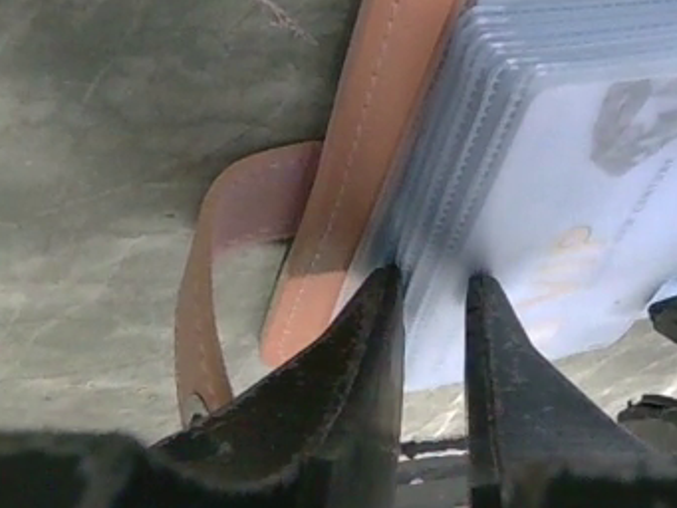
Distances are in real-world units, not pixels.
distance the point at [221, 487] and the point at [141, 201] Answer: about 9.2 cm
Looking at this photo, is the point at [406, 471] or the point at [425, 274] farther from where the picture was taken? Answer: the point at [406, 471]
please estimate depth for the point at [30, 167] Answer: about 11.8 cm
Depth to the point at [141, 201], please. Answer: about 12.9 cm
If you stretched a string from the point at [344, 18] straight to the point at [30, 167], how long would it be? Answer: about 4.5 cm
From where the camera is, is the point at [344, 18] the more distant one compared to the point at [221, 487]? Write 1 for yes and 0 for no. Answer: 1
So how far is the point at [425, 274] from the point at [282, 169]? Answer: about 3.0 cm
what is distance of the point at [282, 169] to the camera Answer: about 12.8 cm
